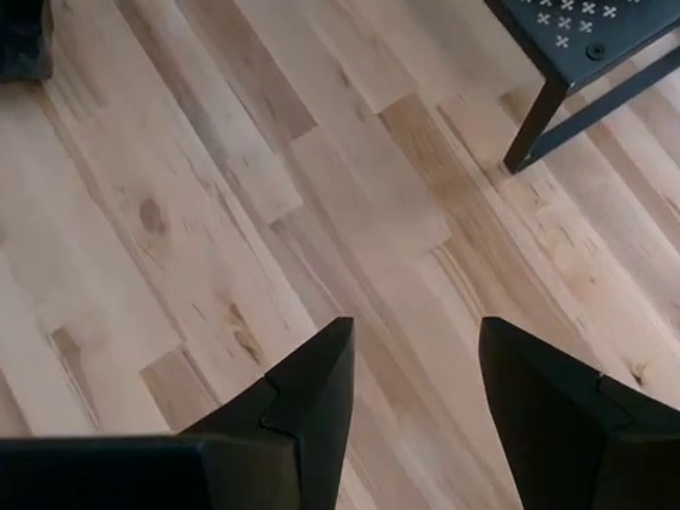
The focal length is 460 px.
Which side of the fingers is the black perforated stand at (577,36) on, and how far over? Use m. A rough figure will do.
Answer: 0.09 m to the right
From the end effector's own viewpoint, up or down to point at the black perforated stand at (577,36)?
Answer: Up
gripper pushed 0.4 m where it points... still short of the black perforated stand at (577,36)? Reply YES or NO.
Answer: NO
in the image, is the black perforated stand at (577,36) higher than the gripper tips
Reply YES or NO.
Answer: YES
